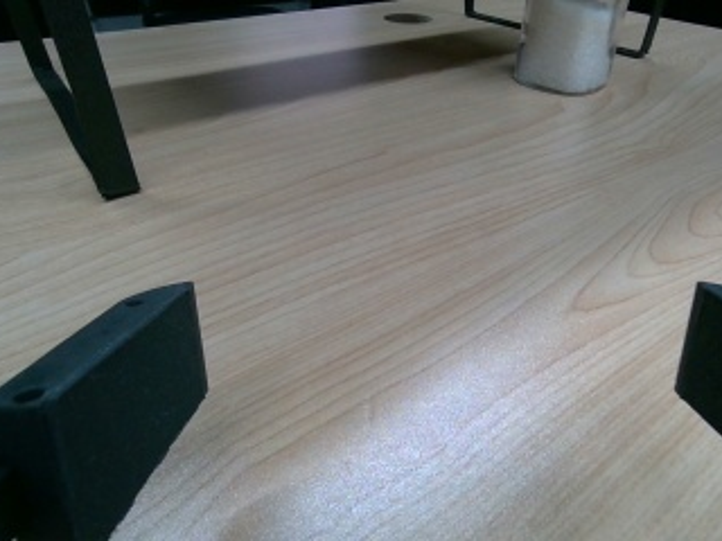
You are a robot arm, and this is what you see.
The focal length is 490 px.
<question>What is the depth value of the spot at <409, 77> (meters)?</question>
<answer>0.48 metres</answer>
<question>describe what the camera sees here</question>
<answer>A mostly empty wood-grain table seen between two dark gripper fingers, with black metal legs and a clear container of white contents toward the back.</answer>
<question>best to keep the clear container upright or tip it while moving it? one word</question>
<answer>Upright</answer>
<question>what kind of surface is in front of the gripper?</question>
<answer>Light wood-grain tabletop</answer>
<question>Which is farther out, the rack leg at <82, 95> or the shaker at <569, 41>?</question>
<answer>The shaker</answer>
